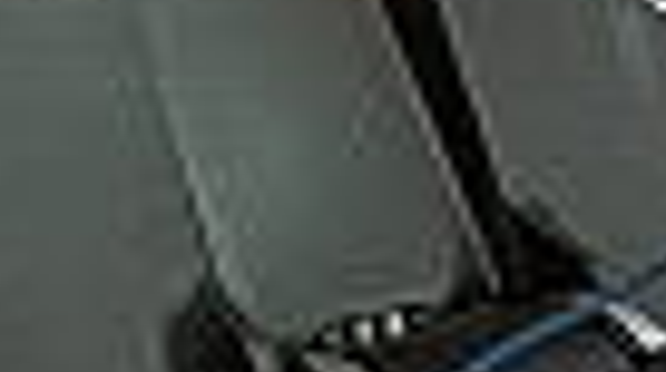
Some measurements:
What depth would a depth sensor at the camera report for pixel [347, 298]? A rough figure will do. Tell me briefly.
Answer:
Pixel [347, 298] sits about 20 inches away.
depth of pixel [249, 298]
A rough figure will do. Tell me briefly.
Answer:
I'd say 19 inches.
From where this photo was taken, how far away is pixel [4, 298]? A rough figure will do. Tell me briefly.
Answer:
That's 16 inches.
Depth-wise, which is further back, pixel [230, 308] or pixel [523, 34]? Tell me briefly.
Answer:
Pixel [523, 34] is the farther one.
please estimate depth for pixel [298, 34]
A rough figure will do. Tell me briefly.
Answer:
Maybe 22 inches.
